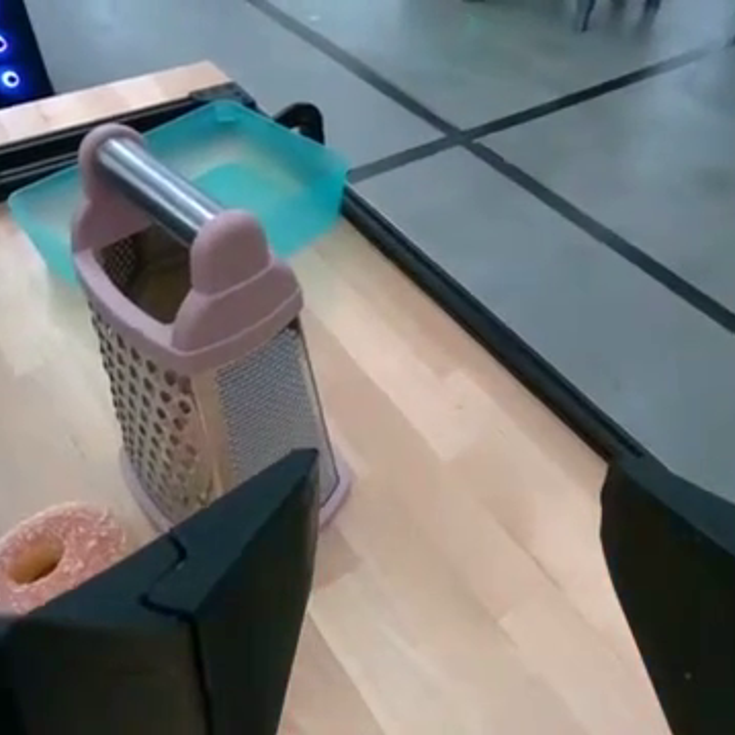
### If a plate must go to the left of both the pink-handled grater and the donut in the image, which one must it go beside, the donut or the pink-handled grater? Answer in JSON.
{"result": "the donut"}

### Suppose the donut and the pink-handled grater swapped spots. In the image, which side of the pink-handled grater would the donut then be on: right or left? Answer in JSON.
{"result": "right"}

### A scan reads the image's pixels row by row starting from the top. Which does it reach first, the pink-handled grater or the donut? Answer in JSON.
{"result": "the pink-handled grater"}

